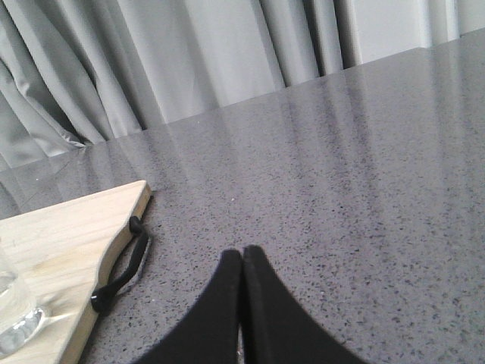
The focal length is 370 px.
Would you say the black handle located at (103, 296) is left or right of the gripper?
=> left
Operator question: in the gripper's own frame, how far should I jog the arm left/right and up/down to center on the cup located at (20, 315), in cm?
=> left by 15, down by 11
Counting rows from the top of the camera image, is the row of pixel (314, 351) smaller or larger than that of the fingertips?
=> larger
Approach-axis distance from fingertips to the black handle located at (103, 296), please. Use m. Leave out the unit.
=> 0.11
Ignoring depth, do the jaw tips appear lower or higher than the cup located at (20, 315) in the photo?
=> higher
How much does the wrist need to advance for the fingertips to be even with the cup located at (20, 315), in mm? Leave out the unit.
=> 106
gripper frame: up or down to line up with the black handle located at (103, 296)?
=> down
